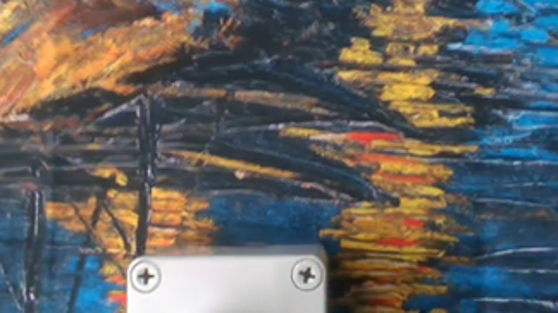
point column 446, row 21 depth (from camera) (centimetres) = 36.1
line length point column 388, row 227 to point column 453, row 277 (centimetres) = 3.8
distance camera to point column 388, row 227 (centimetres) = 36.5
point column 343, row 167 z distance from camera (centimetres) = 36.6
point column 541, row 7 camera distance (centimetres) = 35.8
point column 546, row 47 camera range (centimetres) = 35.9
